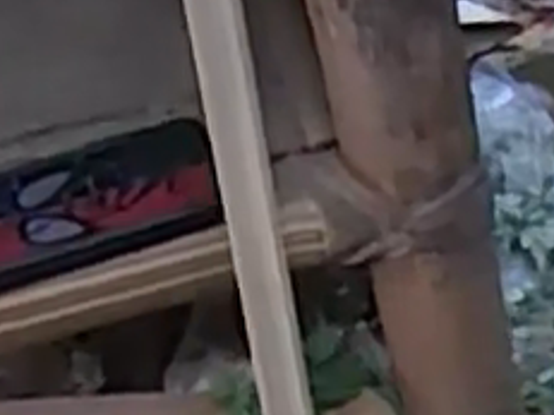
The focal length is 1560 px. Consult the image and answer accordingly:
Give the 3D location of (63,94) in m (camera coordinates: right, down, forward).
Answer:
(-0.125, -0.067, 0.933)

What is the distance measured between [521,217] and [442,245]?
0.781ft

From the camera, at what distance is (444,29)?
76.0cm

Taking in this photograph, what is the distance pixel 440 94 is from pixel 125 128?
199mm

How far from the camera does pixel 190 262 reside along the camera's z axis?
82.7 cm

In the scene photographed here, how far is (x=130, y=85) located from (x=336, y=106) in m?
0.17

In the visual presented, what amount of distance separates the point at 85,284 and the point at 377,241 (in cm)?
15.6

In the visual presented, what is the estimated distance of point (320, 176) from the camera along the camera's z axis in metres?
0.85

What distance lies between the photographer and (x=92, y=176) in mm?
860

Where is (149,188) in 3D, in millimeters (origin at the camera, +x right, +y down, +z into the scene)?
(-68, -11, 851)

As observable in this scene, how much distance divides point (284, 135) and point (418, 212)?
0.11 meters

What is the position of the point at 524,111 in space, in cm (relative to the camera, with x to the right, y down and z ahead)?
(19.1, -7.4, 119.2)

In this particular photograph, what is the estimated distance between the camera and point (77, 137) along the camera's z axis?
35.23 inches

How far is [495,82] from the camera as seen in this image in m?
1.21

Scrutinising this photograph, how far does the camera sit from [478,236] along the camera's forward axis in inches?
33.59

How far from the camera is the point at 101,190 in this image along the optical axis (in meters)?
0.85

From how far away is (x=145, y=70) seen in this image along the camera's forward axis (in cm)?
93.6
